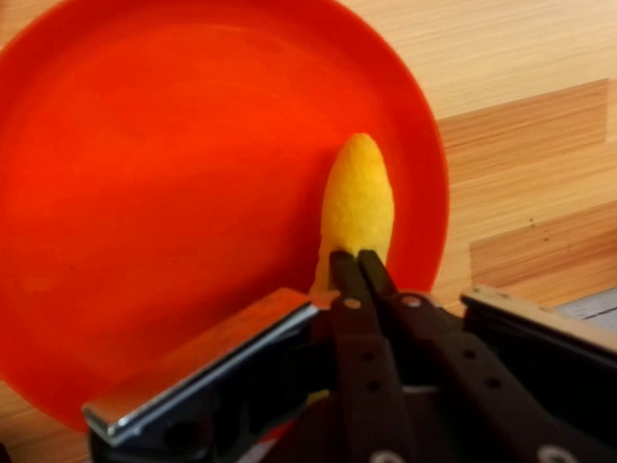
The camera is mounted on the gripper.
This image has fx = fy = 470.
From the viewpoint of this photo, the spot at (493, 82) is 21 cm away.
Taking depth into account, the spot at (504, 142) and the spot at (26, 143) are 20 cm apart.
The spot at (275, 261) is at a depth of 20 cm.
In the real scene, the spot at (193, 317) and the spot at (551, 92) are separated by 19 cm, point to point.
Of the two, the spot at (26, 143) and the spot at (551, 92), the farther is the spot at (551, 92).
The distance from the camera to the spot at (193, 317) comes out to 20 cm.
The spot at (504, 142) lies at roughly 22 cm from the camera.
